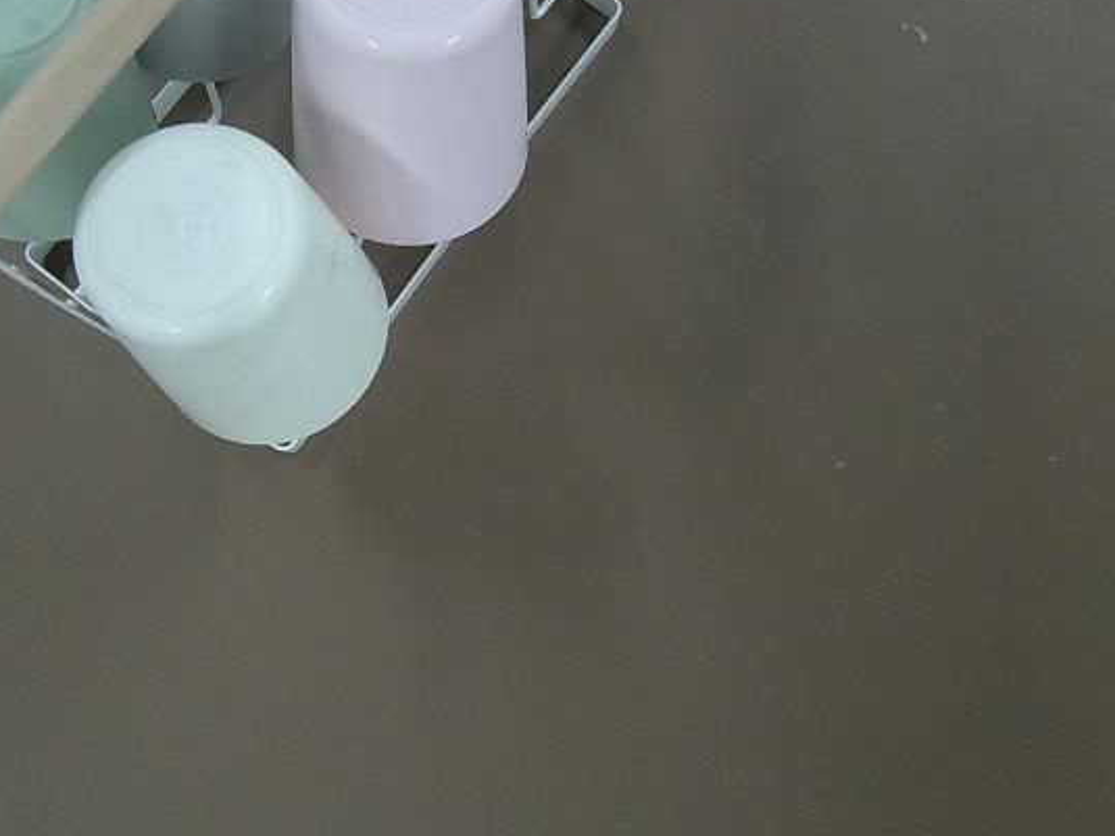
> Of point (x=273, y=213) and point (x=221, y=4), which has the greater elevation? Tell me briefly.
It's point (x=273, y=213).
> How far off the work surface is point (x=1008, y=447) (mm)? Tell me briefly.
Its height is 0 mm.
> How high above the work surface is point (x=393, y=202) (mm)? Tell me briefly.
Its height is 107 mm.
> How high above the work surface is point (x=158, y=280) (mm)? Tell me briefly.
It's 161 mm up.
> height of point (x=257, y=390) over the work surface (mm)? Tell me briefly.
Its height is 126 mm.
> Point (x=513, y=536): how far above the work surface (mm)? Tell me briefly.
It's 0 mm up.
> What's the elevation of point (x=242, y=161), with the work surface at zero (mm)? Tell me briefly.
Its height is 159 mm.
